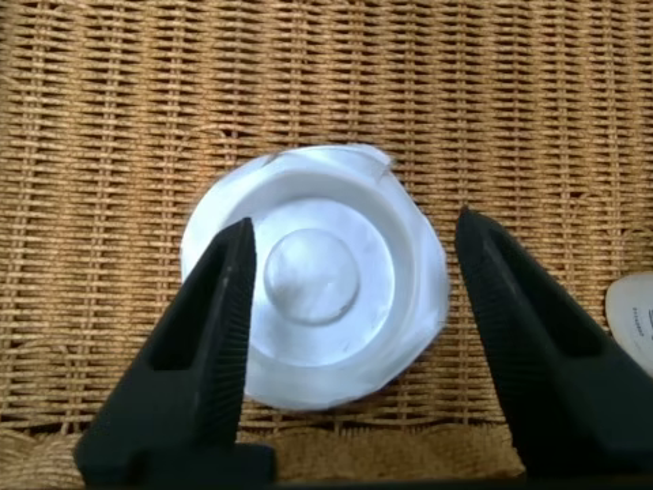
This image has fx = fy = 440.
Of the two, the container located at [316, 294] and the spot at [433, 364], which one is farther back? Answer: the spot at [433, 364]
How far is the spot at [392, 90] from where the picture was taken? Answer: roughly 217 millimeters
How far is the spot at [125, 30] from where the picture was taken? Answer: roughly 198 millimeters
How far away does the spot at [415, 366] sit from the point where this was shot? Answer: roughly 205 millimeters
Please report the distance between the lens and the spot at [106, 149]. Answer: roughly 191 millimeters
